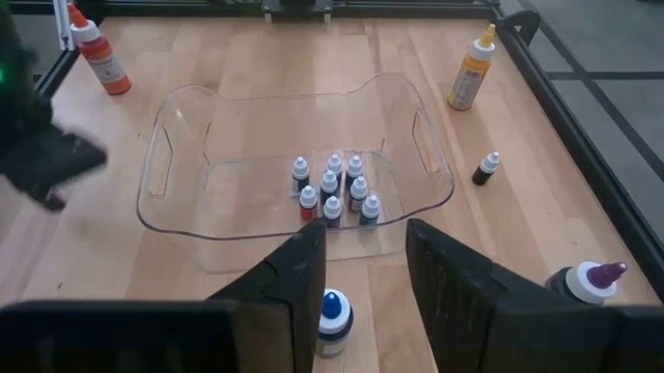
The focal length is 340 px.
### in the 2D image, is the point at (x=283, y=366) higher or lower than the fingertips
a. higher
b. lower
b.

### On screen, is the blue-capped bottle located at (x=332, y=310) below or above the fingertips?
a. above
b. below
b.

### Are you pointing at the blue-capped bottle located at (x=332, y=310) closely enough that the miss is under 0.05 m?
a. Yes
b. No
b.

